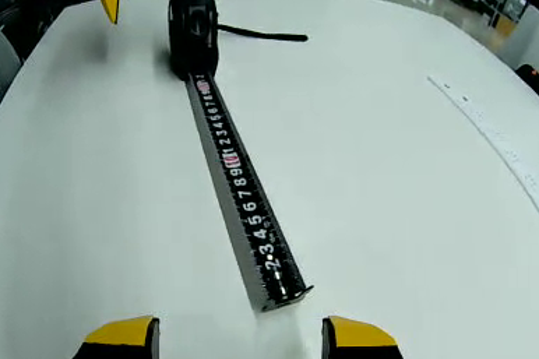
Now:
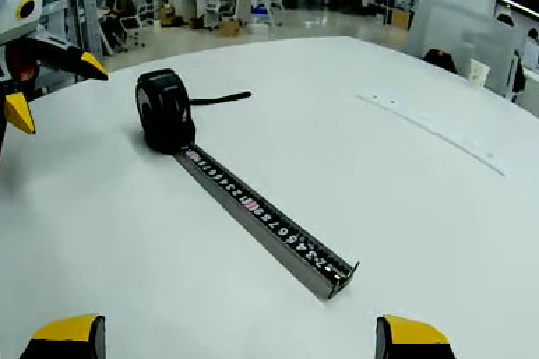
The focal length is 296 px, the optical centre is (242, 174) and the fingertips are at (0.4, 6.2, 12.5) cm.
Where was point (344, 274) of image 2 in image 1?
[293, 290]
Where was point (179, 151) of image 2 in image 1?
[191, 78]
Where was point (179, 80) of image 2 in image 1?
[212, 2]
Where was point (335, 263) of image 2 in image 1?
[289, 272]
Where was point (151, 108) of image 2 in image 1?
[176, 28]
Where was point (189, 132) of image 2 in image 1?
[211, 60]
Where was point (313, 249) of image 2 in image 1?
[273, 242]
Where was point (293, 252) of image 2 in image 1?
[247, 238]
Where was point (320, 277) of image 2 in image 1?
[262, 281]
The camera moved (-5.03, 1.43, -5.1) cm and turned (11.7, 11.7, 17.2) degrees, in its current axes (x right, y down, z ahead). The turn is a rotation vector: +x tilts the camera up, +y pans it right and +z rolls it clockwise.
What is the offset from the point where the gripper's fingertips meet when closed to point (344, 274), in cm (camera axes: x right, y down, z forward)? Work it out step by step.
Same point in image 1: (293, 290)
Lens distortion: significant, but it mostly cancels in the depth
Corrected for the turn = (293, 290) rotated by (-11.7, -11.7, -17.2) degrees = (279, 348)
Disparity in y = 348 − 274 = 74 px
Pixels from centre = 348 − 174 = 174 px
Depth = (focal length × move down − pixels from centre × move ahead) / disparity = (296 × 1.43 − 174 × (-5.1)) / 74 = (423.28 − (-887.4)) / 74 = 1310.68 / 74 = 17.7 cm
Right of the camera ≈ 6.7 cm
Down from the camera ≈ 6.5 cm
Offset = (right, down, depth) − fingertips = (6.7, 6.5, 17.7) − (0.4, 6.2, 12.5) = (6.3, 0.3, 5.2) cm
Is that point where the fingertips would close? no
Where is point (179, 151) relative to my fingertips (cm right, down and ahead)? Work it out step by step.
Same point in image 1: (191, 78)
Lens distortion: small
Corrected for the turn = (191, 78) rotated by (-11.7, -11.7, -17.2) degrees = (111, 165)
Disparity in x = 111 − 179 = -68 px
Pixels from centre = 111 − 242 = -131 px
Depth = (focal length × move right − pixels from centre × move ahead) / disparity = (296 × (-5.03) − (-131) × (-5.1)) / (-68) = (-1488.88 − 668.1) / (-68) = -2156.98 / (-68) = 31.7 cm
Right of the camera = (x − centre x) × depth / focal length = (179 − 242) × 31.7 / 296 = -6.7 cm
Down from the camera = (y − centre y) × depth / focal length = (151 − 174) × 31.7 / 296 = -2.5 cm
Offset = (right, down, depth) − fingertips = (-6.7, -2.5, 31.7) − (0.4, 6.2, 12.5) = (-7.1, -8.7, 19.2) cm
Is that point where the fingertips would close? no
